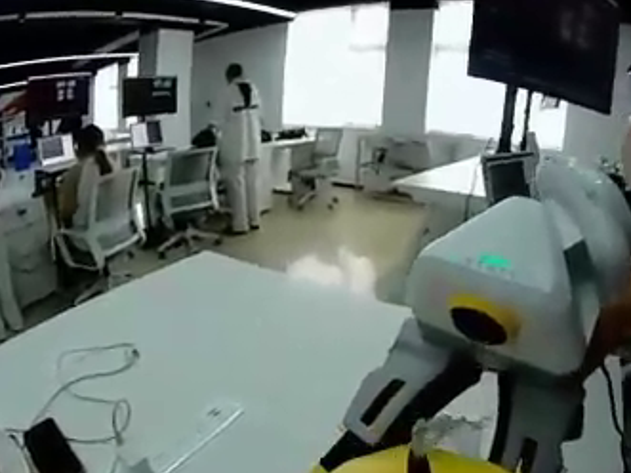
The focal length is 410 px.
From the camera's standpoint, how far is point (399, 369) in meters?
0.179

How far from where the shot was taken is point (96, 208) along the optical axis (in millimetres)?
2271

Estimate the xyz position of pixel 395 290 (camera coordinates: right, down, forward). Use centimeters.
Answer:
(54.9, 37.5, 273.2)

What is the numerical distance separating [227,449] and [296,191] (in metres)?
4.537

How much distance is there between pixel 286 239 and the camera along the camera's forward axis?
3778mm

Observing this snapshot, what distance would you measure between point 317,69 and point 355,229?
9.219ft

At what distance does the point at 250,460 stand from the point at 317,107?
5.547 meters

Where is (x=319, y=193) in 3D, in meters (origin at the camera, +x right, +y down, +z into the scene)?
(0.041, -0.548, 5.187)

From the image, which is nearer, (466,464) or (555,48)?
(466,464)

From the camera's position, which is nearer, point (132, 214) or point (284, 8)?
point (132, 214)

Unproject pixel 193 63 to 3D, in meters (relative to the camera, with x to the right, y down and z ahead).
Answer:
(-2.430, -3.156, 6.848)

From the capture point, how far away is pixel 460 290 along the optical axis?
0.132 m

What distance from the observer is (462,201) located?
2.132 m

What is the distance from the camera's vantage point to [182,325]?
0.863m

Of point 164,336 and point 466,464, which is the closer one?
point 466,464

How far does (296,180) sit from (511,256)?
488.1 cm

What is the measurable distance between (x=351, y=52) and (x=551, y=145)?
292.7cm

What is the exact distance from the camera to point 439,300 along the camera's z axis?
0.467 feet

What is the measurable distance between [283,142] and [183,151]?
1908 millimetres

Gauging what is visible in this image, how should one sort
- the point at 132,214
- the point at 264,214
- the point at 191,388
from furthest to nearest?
the point at 264,214 → the point at 132,214 → the point at 191,388

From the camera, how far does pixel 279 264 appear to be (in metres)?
3.217

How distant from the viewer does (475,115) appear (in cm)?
437.3

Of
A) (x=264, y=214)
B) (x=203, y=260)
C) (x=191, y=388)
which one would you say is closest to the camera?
(x=191, y=388)
